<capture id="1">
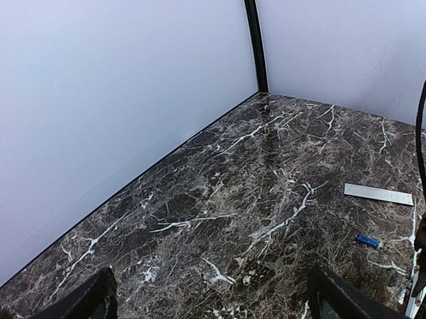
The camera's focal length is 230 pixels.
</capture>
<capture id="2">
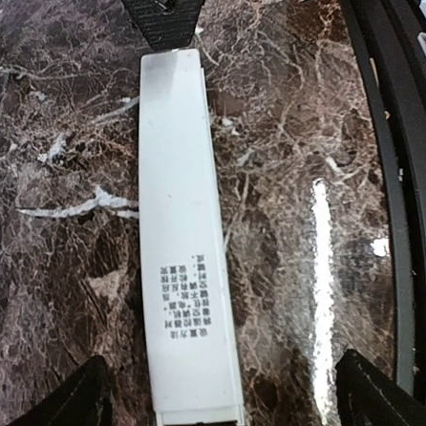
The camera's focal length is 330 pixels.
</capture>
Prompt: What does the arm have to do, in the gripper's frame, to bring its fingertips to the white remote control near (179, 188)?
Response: left by 0.017m, up by 0.042m, forward by 0.048m

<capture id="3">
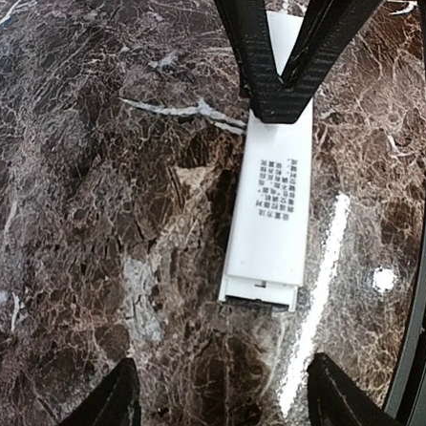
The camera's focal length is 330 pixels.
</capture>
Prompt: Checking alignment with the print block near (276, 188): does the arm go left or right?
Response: right

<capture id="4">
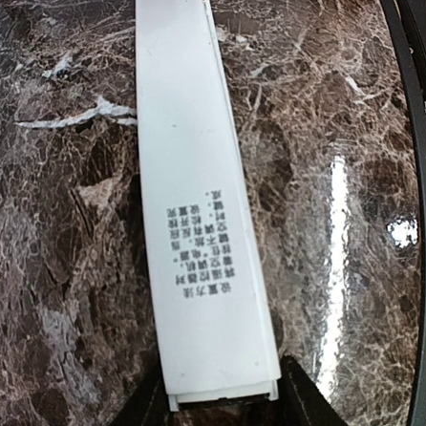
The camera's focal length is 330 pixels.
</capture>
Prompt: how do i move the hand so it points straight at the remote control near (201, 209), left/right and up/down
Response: left by 0.007m, up by 0.049m

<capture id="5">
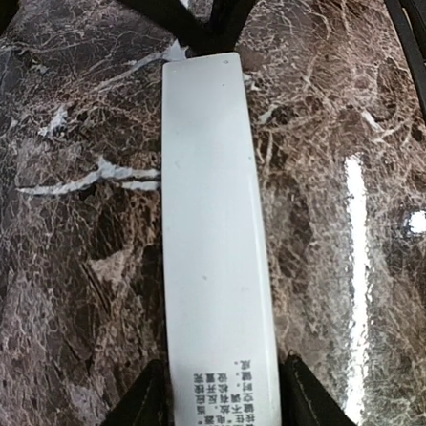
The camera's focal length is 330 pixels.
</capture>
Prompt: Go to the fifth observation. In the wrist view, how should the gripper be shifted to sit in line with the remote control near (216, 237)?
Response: left by 0.003m, up by 0.041m

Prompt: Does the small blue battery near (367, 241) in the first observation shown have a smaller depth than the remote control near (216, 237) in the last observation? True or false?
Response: false

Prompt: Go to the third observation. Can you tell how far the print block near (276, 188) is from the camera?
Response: 0.127m

